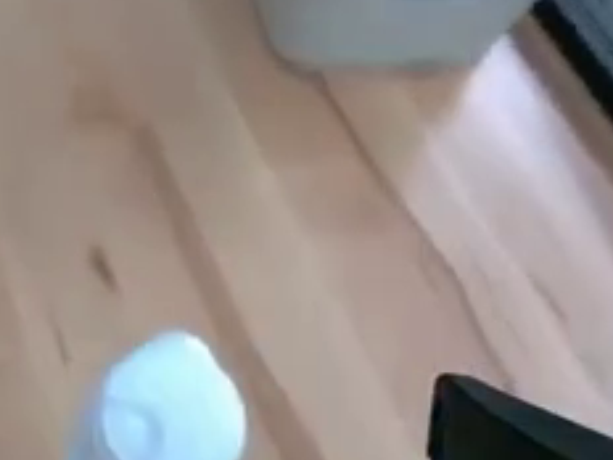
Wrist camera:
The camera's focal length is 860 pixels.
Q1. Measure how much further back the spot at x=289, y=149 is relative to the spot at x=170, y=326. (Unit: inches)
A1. 3

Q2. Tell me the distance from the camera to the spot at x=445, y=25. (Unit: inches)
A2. 17

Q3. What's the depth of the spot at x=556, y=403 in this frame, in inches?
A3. 15

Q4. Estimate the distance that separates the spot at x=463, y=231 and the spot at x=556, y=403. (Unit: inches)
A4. 3

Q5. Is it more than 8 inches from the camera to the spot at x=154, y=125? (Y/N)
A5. Y.

